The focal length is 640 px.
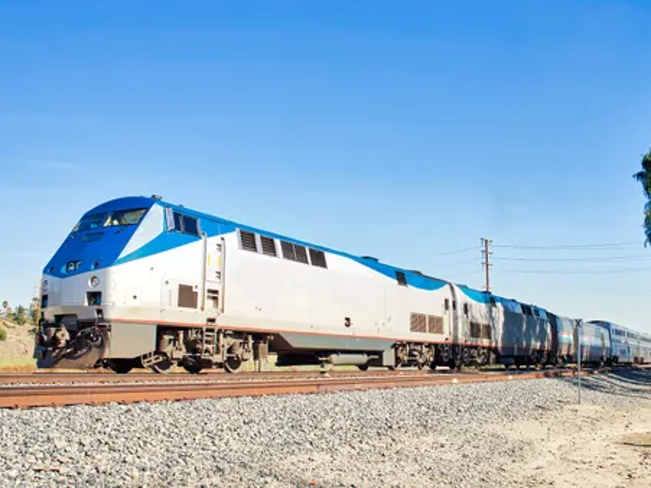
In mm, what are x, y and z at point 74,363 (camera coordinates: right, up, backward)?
(-5215, -2480, -13728)

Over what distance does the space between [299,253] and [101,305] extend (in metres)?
7.65

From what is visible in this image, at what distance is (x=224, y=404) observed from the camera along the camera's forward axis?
435 inches

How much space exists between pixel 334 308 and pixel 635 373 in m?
27.3

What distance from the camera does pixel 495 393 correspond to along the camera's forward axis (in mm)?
17524

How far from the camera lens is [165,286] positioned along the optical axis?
49.6ft

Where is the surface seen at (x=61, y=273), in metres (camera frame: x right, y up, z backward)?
(-5.87, -0.66, -14.71)

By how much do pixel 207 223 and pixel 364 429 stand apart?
819 cm

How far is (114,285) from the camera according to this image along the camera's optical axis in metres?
14.0

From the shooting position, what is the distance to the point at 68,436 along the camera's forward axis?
25.5 feet

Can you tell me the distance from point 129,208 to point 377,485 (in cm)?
1035

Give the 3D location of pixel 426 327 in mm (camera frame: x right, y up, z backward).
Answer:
(4314, -3542, -27266)

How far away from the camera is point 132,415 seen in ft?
30.7

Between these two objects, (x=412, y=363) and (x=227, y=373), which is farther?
(x=412, y=363)

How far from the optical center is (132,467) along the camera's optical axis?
700 centimetres

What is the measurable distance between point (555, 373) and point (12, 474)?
83.9 ft

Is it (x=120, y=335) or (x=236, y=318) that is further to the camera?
(x=236, y=318)

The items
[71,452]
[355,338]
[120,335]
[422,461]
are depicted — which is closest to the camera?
[71,452]

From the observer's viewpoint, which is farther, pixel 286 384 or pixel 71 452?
pixel 286 384

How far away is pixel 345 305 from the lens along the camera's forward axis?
22106 mm

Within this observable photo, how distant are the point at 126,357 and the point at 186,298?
2.15 m

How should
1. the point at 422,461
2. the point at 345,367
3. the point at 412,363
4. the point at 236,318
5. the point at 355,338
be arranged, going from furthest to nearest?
the point at 345,367
the point at 412,363
the point at 355,338
the point at 236,318
the point at 422,461

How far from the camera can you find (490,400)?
1595cm
